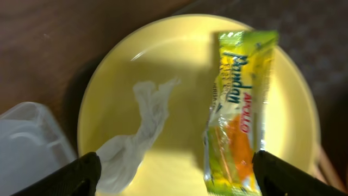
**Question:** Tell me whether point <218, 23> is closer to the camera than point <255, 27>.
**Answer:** yes

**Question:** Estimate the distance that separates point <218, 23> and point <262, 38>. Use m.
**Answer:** Roughly 0.036 m.

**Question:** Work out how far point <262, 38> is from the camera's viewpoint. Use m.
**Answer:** I'd say 0.131 m.

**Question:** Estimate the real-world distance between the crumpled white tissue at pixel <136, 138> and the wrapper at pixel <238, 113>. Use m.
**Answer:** Approximately 0.084 m.

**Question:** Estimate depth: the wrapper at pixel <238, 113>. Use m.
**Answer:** Looks like 0.137 m.

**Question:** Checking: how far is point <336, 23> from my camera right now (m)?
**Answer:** About 0.159 m from the camera.

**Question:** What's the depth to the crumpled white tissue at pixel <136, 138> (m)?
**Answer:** It's roughly 0.142 m from the lens.

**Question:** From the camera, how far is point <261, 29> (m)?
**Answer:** 0.163 m, roughly.

